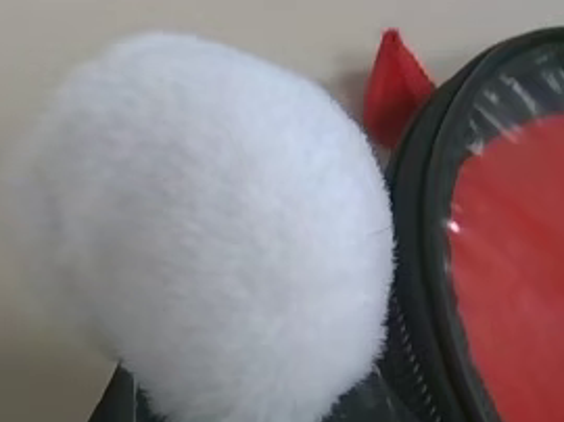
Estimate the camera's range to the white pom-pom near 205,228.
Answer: ~6.7cm
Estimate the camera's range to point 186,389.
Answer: ~6.5cm
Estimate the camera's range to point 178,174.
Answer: ~7.0cm
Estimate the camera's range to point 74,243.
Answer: ~7.4cm
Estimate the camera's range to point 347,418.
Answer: ~6.8cm
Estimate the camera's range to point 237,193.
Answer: ~6.8cm
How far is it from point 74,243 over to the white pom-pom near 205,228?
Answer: ~1.4cm
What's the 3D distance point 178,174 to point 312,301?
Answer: ~1.5cm
